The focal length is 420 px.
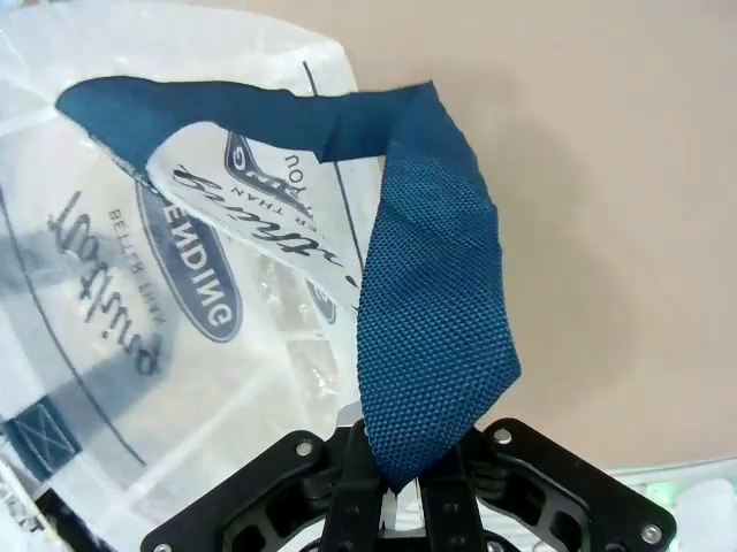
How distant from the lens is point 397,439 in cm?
9.5

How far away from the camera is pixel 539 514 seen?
88mm

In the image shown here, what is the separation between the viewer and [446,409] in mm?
97

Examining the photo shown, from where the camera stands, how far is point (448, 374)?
0.328 feet

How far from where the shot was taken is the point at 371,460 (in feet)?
0.308

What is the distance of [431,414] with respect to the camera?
9.6 centimetres

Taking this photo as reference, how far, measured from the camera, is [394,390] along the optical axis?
0.327 feet

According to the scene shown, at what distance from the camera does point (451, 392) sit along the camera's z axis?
99 millimetres
